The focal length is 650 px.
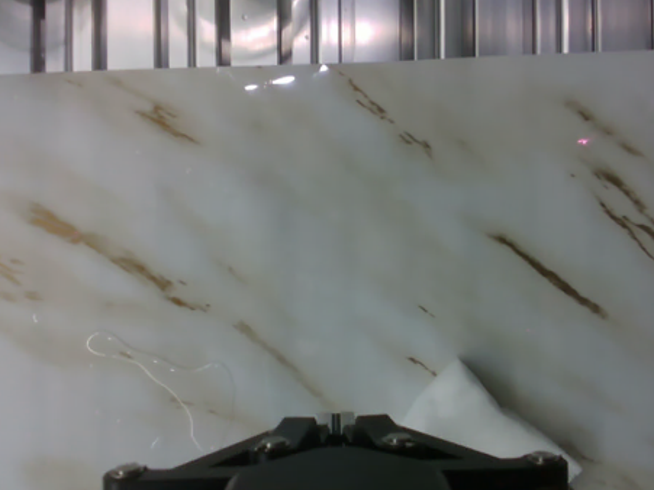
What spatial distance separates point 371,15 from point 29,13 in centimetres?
22.3

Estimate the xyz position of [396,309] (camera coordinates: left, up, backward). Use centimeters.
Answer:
(-4.5, -4.2, -42.5)

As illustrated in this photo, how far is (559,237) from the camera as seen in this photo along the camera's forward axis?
1.386 ft

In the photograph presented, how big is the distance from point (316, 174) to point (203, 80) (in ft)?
0.314

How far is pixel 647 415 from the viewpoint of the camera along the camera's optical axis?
0.421 m

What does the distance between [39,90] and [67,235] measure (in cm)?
9.6

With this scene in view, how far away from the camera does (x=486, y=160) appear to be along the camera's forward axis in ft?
1.391

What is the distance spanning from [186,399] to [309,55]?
0.781 feet

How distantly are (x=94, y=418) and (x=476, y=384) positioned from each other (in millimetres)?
245

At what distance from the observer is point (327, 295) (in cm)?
42.6

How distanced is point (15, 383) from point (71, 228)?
10.6cm

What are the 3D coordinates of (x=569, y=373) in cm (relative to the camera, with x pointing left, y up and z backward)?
(-15.7, -8.3, -42.2)

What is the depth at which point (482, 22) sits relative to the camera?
0.427 metres

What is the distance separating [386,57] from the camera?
0.429 metres

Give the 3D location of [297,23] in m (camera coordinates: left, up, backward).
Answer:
(0.019, 0.145, -0.431)

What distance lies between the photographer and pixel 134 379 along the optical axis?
42.9 cm

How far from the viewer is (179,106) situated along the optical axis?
1.409ft

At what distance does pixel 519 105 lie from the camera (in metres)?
0.424
